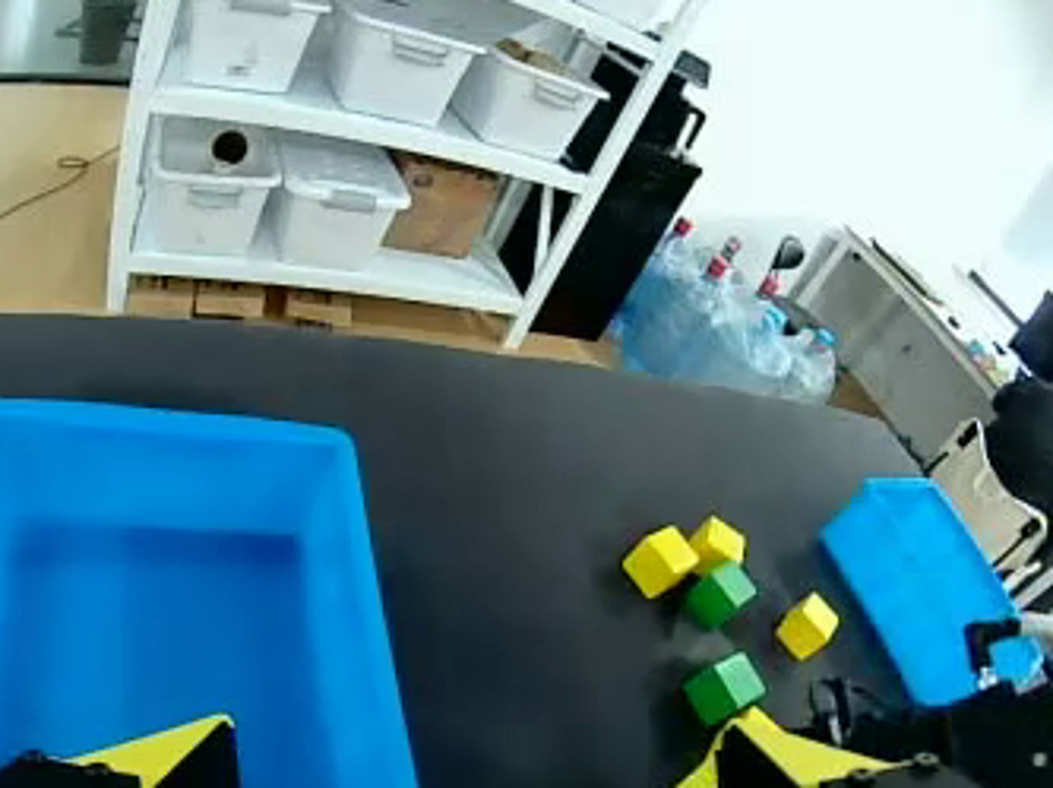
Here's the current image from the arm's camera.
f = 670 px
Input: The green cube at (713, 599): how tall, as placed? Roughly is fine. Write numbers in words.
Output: three centimetres
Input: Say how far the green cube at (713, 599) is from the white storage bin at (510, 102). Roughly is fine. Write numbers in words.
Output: one hundred thirty-six centimetres
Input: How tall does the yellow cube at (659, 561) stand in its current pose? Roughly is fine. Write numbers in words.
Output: three centimetres
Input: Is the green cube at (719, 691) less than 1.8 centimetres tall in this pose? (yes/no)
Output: no
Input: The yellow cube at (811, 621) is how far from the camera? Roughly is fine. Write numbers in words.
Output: forty-one centimetres
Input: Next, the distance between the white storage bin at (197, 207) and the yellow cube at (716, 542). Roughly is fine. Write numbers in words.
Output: one hundred thirty-nine centimetres
